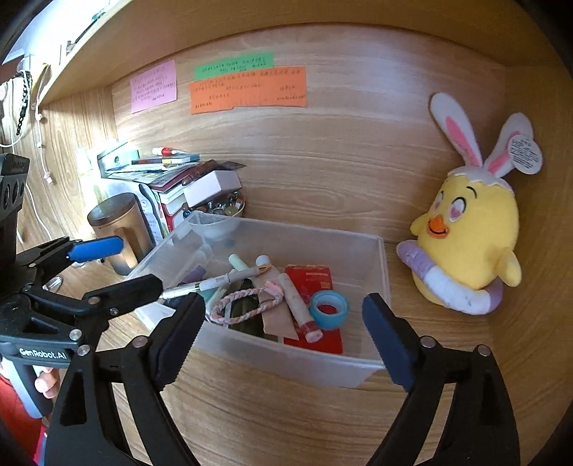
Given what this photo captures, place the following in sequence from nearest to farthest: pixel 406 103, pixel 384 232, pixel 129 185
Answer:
1. pixel 406 103
2. pixel 129 185
3. pixel 384 232

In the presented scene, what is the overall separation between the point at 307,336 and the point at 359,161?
0.830ft

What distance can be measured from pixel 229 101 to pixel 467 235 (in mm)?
378

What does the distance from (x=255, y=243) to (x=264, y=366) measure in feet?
0.542

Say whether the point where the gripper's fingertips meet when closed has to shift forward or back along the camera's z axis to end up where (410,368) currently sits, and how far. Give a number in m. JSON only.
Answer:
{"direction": "back", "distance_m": 0.072}

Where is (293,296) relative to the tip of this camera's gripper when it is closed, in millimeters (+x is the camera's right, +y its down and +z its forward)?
(10, 21, 83)

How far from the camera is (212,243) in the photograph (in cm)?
33.4

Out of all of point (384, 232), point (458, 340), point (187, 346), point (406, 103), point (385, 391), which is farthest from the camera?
point (384, 232)

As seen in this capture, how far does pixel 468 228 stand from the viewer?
0.168 m

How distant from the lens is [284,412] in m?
0.157

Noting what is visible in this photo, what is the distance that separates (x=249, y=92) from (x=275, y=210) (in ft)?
0.690

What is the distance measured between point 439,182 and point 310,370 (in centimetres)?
31.4

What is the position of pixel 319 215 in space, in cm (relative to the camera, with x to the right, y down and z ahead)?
(6.2, -3.8, 37.4)

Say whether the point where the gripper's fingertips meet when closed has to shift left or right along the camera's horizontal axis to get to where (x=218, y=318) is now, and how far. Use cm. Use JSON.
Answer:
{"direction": "left", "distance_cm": 5.8}

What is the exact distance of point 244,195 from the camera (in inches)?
15.61

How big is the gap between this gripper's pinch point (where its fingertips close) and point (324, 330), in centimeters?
9.0

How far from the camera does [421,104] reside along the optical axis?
0.221 meters

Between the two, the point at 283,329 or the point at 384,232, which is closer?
the point at 283,329

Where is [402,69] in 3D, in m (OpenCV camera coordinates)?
(0.163, -0.229, 0.201)

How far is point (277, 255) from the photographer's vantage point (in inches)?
11.94

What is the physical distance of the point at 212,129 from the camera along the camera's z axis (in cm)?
34.3

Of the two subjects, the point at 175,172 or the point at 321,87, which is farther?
the point at 175,172

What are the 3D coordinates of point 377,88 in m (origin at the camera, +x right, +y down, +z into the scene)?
(0.130, -0.206, 0.232)

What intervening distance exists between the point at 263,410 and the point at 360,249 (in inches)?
8.30

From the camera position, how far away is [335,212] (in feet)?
1.185

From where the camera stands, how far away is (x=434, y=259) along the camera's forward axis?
7.99 inches
